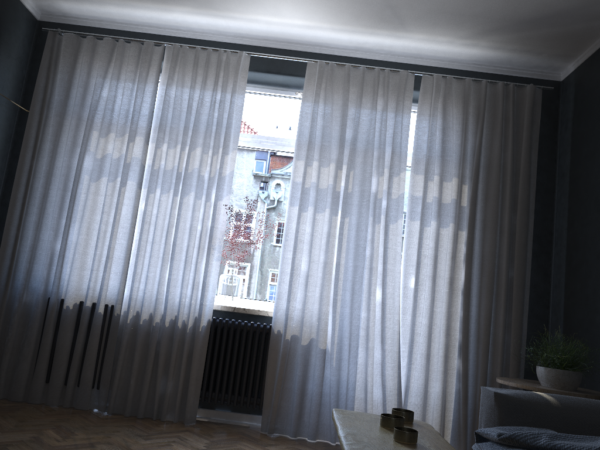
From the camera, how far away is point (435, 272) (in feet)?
12.3

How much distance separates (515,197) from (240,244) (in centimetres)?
215

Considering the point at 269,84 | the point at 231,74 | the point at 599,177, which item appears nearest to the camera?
the point at 599,177

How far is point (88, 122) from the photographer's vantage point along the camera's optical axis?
393 cm

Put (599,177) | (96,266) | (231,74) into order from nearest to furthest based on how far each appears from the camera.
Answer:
(599,177) < (96,266) < (231,74)

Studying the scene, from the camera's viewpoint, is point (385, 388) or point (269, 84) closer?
point (385, 388)

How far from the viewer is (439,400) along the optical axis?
365 centimetres

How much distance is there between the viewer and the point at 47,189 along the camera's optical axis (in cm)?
388

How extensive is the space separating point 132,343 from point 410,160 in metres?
2.60

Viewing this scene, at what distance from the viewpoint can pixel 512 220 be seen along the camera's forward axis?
3.87 meters

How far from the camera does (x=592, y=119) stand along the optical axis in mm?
3659

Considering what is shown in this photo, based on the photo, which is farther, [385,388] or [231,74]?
[231,74]

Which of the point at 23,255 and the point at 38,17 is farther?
the point at 38,17

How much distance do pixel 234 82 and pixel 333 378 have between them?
2.30 meters

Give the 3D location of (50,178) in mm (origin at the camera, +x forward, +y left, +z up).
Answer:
(3902, 1873, 412)

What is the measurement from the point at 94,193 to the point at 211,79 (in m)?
1.23

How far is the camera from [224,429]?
359 cm

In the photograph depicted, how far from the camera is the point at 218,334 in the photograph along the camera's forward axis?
12.2 feet

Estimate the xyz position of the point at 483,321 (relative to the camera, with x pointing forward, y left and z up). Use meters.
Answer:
(3.70, -1.31, -0.63)

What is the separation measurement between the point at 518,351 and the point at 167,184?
110 inches

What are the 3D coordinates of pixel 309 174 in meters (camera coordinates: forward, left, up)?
(3.85, -0.07, 0.44)

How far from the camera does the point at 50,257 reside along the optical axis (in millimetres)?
3786

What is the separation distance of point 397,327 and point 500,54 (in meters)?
2.25
